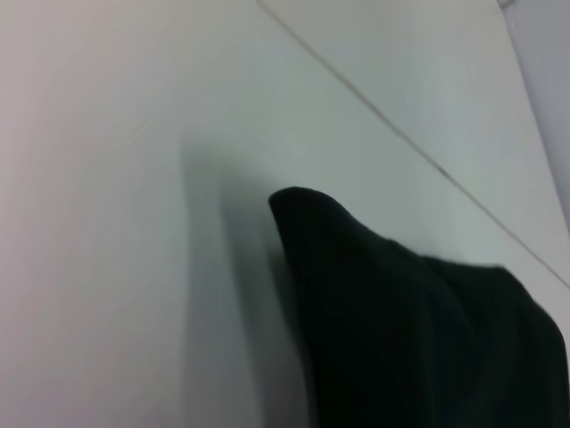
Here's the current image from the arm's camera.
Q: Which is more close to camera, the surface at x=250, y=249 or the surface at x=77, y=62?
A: The surface at x=77, y=62.
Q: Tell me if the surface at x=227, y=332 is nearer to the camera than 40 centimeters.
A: Yes.
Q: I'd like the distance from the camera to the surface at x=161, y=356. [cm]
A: 17.0 centimeters.
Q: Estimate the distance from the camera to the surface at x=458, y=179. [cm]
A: 47.8 centimeters.
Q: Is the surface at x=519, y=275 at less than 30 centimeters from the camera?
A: No.
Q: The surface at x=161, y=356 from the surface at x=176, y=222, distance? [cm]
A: 4.8 centimeters.
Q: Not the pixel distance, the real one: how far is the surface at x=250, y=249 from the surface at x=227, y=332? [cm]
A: 3.9 centimeters.
